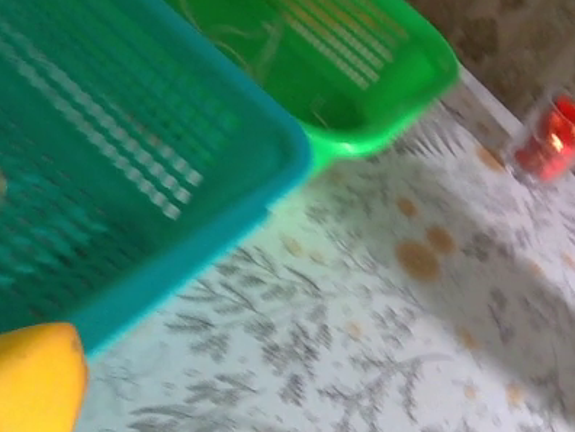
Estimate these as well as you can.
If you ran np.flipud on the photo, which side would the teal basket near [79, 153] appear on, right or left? left
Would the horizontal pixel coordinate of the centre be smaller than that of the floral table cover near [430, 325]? yes
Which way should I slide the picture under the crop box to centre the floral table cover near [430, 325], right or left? left
